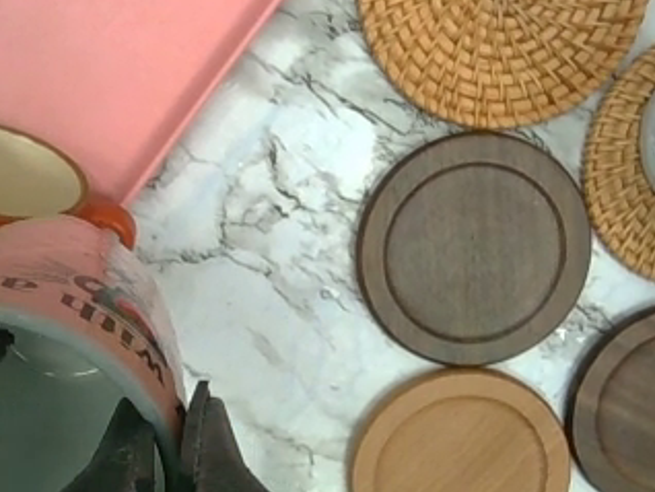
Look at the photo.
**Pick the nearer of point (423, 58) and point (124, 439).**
Point (124, 439), by the look of it.

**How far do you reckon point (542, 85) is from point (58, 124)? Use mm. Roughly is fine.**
About 178mm.

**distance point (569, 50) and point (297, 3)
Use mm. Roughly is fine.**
I get 100mm.

